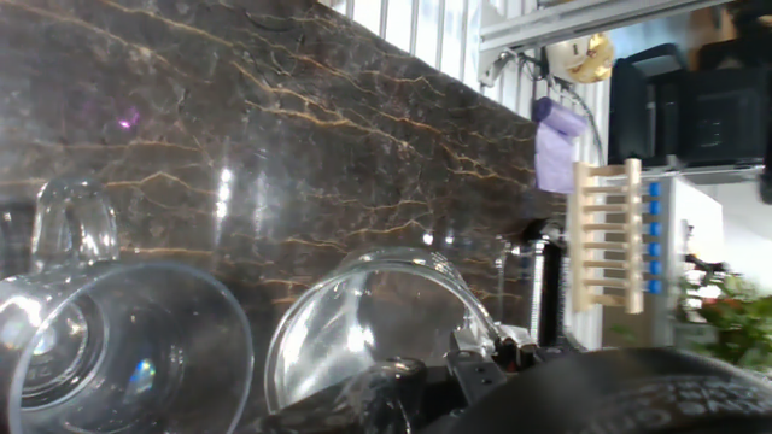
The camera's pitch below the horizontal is 41°.
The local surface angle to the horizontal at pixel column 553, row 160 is 2°.
